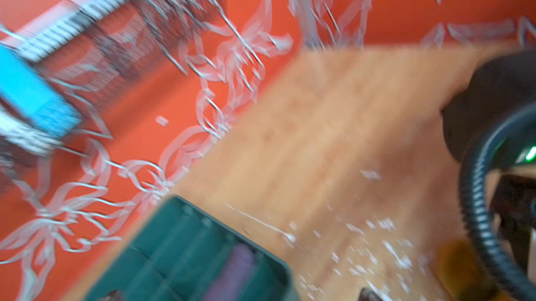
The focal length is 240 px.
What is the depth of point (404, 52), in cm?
57.3
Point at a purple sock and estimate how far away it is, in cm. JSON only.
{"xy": [230, 289], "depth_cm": 32.4}
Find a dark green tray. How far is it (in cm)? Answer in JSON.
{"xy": [289, 292], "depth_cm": 27.0}
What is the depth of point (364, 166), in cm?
42.6
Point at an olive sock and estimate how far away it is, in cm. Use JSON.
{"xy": [478, 292], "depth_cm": 25.3}
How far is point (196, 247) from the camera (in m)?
0.396
